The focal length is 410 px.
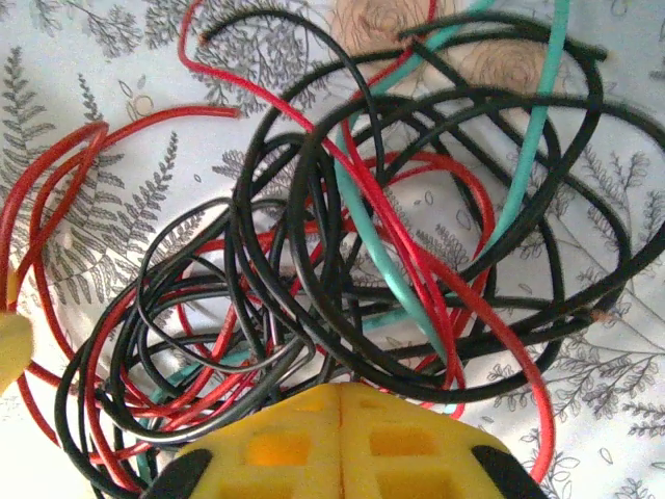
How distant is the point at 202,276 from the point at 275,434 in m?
0.081

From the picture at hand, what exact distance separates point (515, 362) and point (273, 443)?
0.090m

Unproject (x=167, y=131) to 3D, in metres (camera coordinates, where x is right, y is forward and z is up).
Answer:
(-0.060, 0.144, 0.042)

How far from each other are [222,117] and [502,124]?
0.305 ft

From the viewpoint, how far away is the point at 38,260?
0.489 ft

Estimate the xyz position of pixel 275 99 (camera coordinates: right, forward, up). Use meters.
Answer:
(-0.019, 0.127, 0.047)

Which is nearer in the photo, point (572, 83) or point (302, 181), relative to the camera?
point (302, 181)

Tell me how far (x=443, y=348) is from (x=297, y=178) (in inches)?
2.14

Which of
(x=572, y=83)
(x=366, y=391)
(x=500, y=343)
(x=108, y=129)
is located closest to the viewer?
(x=366, y=391)

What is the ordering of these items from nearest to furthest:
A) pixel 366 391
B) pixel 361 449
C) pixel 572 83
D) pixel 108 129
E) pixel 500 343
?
1. pixel 361 449
2. pixel 366 391
3. pixel 500 343
4. pixel 572 83
5. pixel 108 129

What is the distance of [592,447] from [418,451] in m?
0.091

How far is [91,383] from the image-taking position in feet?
0.435

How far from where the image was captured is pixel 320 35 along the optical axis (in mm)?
135

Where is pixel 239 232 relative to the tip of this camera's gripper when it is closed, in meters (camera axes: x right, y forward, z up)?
(-0.027, 0.014, 0.040)

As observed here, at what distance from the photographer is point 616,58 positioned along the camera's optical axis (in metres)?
0.124

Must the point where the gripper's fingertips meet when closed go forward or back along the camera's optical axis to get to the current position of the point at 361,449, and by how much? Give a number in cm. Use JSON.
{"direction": "back", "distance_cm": 3.0}

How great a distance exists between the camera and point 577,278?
127 millimetres

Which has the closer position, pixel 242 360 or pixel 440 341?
pixel 440 341

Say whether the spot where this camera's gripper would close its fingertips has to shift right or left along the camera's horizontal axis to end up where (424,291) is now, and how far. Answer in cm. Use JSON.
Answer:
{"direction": "right", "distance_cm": 2.1}

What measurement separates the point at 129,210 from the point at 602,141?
6.32 inches

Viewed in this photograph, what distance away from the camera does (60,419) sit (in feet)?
0.431

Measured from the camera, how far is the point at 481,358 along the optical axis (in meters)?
0.131

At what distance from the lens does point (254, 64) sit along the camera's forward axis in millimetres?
139

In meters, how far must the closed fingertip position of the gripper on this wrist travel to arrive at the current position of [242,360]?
0.055

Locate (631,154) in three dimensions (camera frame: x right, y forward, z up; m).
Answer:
(0.092, 0.124, 0.029)

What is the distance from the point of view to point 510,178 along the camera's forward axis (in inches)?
5.01
